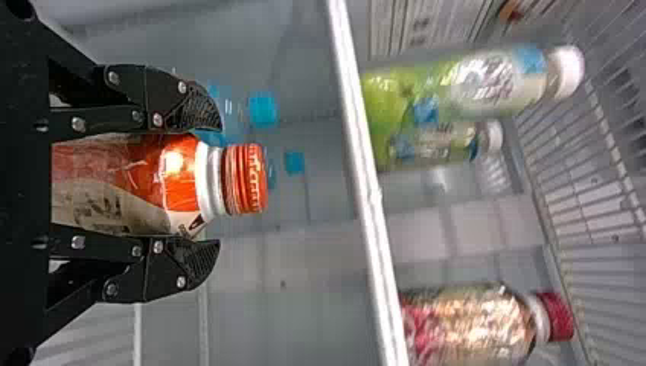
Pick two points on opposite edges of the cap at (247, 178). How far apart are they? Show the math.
Actual size: about 2.1 cm
Edge pixels: (221, 180), (265, 177)
Size in the image = sqrt((265 - 221)^2 + (180 - 177)^2) = 44 px
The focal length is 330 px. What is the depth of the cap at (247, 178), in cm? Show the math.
Distance = focal length * actual size / size in the image = 330 * 2.1 / 44 = 15.8 cm
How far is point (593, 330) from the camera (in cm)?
46.2
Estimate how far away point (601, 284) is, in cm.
42.1
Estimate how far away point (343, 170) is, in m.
0.60
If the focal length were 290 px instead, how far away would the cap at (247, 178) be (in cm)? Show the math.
Distance = focal length * actual size / size in the image = 290 * 2.1 / 44 = 13.8 cm
